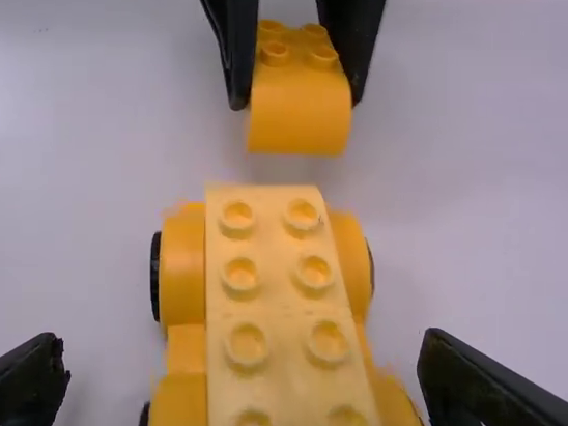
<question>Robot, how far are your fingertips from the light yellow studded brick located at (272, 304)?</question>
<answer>1.6 cm.</answer>
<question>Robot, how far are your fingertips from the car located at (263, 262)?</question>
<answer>2.2 cm.</answer>
